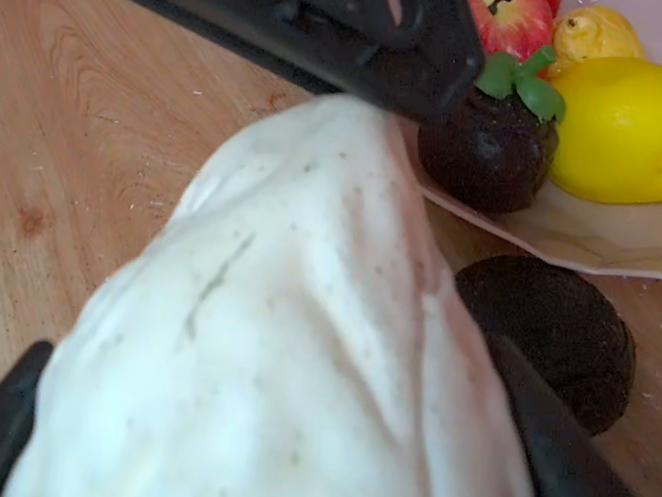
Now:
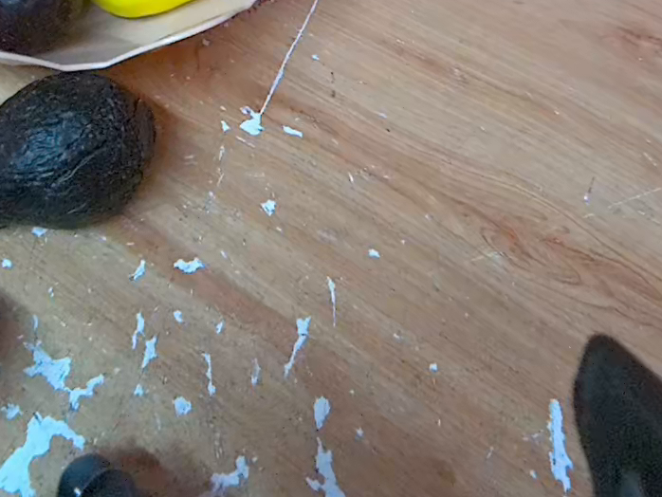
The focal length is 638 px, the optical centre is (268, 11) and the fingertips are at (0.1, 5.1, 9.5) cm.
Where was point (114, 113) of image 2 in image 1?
[608, 339]
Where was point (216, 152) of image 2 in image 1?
out of view
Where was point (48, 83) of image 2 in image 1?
[522, 267]
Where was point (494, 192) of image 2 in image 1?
out of view
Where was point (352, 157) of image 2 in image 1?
out of view
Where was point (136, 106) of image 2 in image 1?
[623, 333]
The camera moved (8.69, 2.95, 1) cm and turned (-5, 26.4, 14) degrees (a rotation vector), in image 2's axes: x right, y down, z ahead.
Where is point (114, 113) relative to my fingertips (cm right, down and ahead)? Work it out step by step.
Same point in image 1: (608, 339)
Lens distortion: small
With the camera's turn undone = (608, 339) rotated by (5, -26.4, -14) degrees = (333, 190)
Shift in x = 333 - 114 = 219 px
Pixels from centre = 333 - 268 = 65 px
Depth = (focal length * move right - pixels from centre * move ahead) / shift = (638 * 8.69 - 65 * 1) / 219 = (5544.22 - 65) / 219 = 5479.22 / 219 = 25.0 cm
Right of the camera: about -6.1 cm
Down from the camera: about 3.7 cm
Offset = (right, down, depth) - fingertips = (-6.1, 3.7, 25.0) - (0.1, 5.1, 9.5) = (-6.2, -1.4, 15.5) cm
Is that point where the fingertips would close? no
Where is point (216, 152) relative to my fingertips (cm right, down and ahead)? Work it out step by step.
Same point in image 1: out of view, so can't triangulate
Depth: about 31.3 cm
Right of the camera: about -2.6 cm
Down from the camera: about 6.5 cm
Offset = (right, down, depth) - fingertips = (-2.6, 6.5, 31.3) - (0.1, 5.1, 9.5) = (-2.7, 1.4, 21.8) cm
Is that point where the fingertips would close? no
